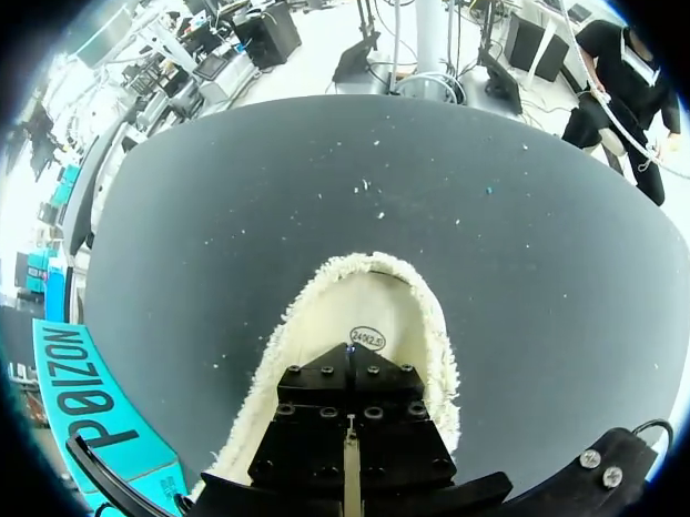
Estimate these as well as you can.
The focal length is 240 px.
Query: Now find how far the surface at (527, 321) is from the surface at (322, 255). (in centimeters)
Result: approximately 13.9 centimeters
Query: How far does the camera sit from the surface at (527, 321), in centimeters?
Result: approximately 11.0 centimeters
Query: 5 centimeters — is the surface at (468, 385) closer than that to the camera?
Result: no
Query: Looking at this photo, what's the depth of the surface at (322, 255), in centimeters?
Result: approximately 14.6 centimeters
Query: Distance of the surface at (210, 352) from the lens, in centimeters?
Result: approximately 15.1 centimeters
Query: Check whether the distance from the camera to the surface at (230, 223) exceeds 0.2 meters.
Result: no
